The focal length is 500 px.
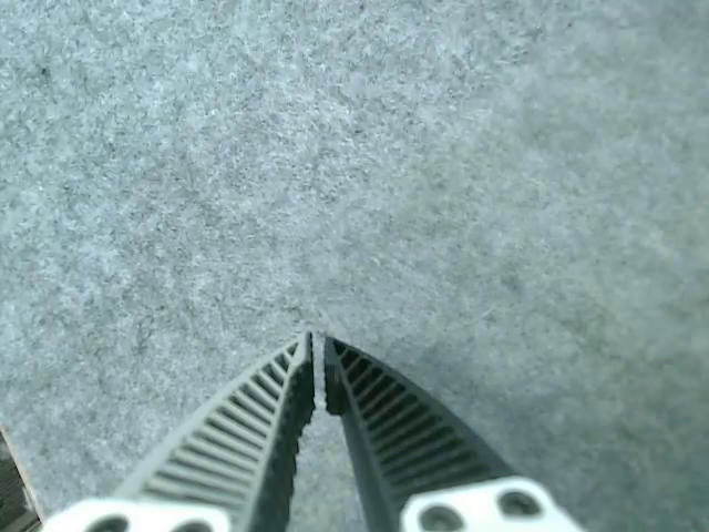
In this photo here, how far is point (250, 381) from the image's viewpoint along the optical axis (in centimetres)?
10.6

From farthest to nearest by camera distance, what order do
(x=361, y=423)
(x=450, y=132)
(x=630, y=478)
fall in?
(x=450, y=132)
(x=630, y=478)
(x=361, y=423)

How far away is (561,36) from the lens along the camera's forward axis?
0.484 feet

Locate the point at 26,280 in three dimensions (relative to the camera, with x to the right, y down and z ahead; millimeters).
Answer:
(-101, 4, 156)

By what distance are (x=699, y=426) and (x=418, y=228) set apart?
86mm

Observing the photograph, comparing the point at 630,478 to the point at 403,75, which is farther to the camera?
the point at 403,75

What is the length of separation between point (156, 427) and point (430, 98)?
124 mm

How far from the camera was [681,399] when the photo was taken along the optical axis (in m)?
0.125

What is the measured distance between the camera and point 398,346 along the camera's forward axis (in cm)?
13.7

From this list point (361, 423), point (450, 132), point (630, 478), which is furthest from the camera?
point (450, 132)

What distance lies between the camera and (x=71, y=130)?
0.540 feet

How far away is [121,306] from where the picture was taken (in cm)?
15.0

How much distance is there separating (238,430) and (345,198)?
76 mm

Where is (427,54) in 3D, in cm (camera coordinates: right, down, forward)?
(2.3, -6.5, 15.3)

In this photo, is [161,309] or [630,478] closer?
[630,478]

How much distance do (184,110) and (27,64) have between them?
0.063 meters

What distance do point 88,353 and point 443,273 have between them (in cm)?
10.6

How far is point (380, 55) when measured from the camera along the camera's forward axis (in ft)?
0.508

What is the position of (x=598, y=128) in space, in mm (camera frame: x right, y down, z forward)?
(69, -39, 141)

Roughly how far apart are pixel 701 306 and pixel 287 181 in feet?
0.383

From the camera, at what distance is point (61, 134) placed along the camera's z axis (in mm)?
165

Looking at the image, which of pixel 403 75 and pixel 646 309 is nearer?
pixel 646 309

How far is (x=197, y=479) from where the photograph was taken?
0.082m
